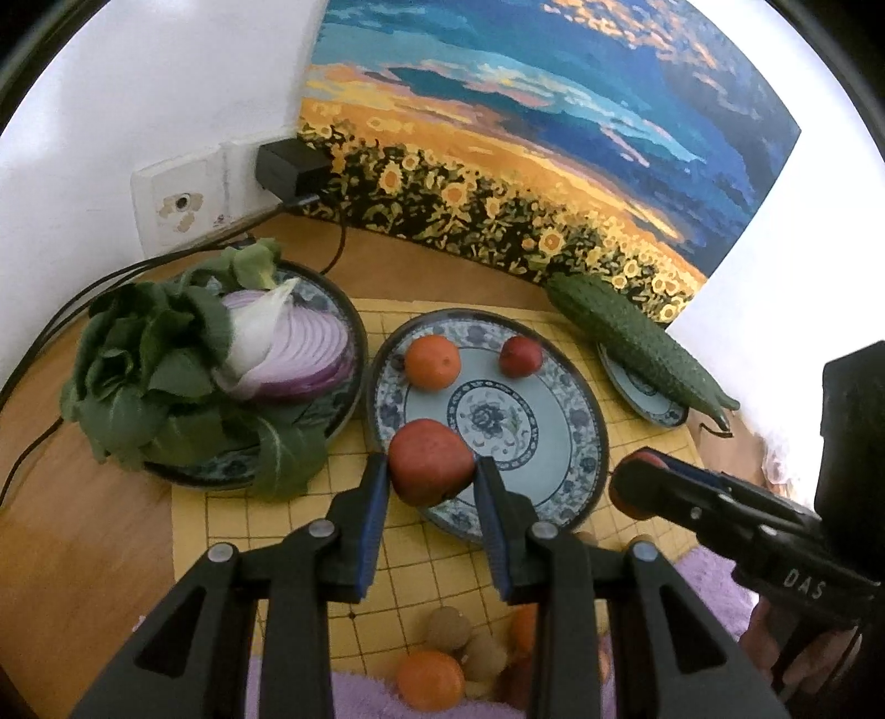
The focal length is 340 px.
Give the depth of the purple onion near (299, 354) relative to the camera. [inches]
approximately 6.0in
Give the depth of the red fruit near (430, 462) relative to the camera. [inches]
approximately 4.2in
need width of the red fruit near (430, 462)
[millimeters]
approximately 29mm
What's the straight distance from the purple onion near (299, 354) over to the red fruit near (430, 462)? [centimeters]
approximately 8.6cm
